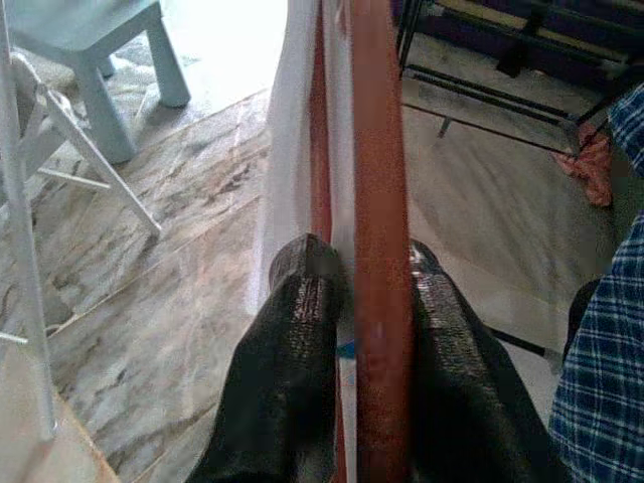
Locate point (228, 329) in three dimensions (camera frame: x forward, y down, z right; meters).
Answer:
(0.805, 0.180, -0.186)

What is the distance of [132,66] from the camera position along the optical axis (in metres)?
1.209

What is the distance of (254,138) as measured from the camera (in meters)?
1.106

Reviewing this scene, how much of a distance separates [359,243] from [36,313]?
653mm

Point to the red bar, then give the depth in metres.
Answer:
(379, 201), 0.062 metres

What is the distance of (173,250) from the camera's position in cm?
88.9

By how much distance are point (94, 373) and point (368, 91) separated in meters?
0.832

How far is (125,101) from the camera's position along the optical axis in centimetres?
112.7

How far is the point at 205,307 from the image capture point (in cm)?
82.5

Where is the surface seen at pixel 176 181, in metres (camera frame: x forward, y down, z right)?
(0.993, -0.136, -0.356)

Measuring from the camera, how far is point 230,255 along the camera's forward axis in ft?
2.944

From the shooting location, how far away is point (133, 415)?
2.306 feet

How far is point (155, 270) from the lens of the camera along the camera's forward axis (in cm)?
85.8

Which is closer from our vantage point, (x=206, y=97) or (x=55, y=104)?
(x=55, y=104)

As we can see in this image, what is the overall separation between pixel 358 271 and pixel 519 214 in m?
1.118

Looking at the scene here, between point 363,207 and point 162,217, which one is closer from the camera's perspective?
point 363,207

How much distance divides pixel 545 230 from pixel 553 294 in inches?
7.22

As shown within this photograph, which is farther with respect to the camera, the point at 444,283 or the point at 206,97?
the point at 206,97
